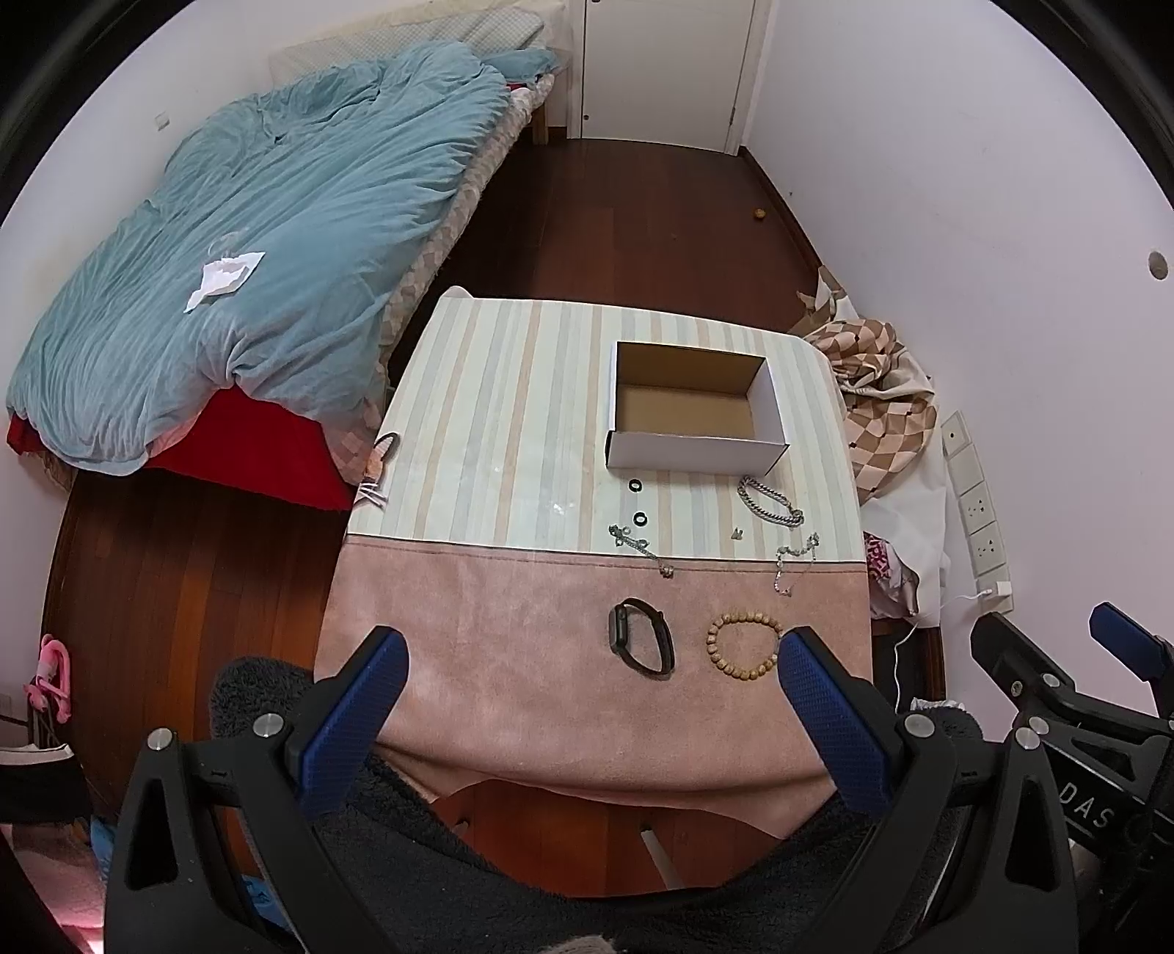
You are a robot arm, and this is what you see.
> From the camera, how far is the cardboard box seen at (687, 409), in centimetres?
Roughly 50.9 cm from the viewpoint.
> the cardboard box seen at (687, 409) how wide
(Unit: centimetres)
19.0 cm, roughly.
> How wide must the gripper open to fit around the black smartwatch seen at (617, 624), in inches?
Probably around 2.2 in.
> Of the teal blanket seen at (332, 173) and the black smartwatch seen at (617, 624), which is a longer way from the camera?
The teal blanket is deeper.
